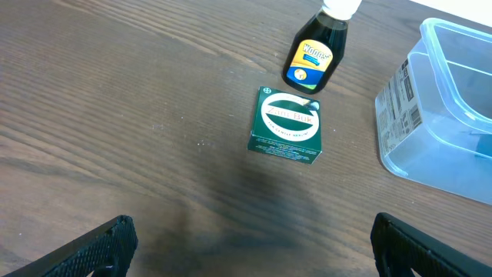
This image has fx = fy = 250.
Distance, please: fingertips to the dark white-capped bottle at pixel 312,62. [centimeters] Answer: Around 21.1 centimetres to the dark white-capped bottle at pixel 312,62.
In a straight line, how far is the small green square box at pixel 286,126 from the fingertips in centimeters? Answer: approx 14.3 centimetres
